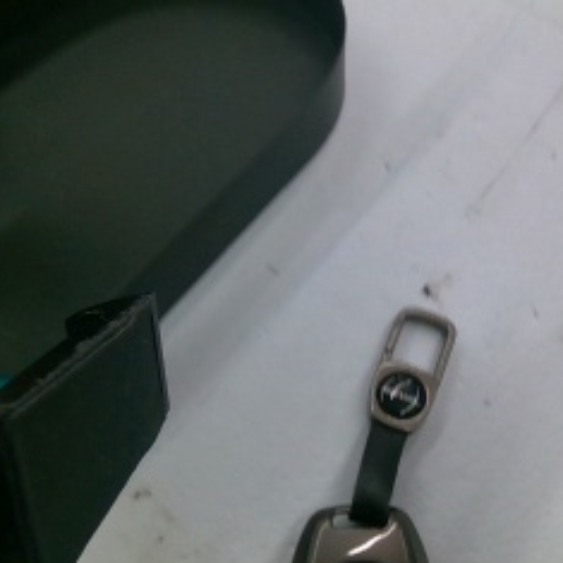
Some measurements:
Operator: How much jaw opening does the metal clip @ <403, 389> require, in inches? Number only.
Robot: 0.8
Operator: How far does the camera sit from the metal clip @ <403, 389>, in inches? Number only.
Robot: 6.5
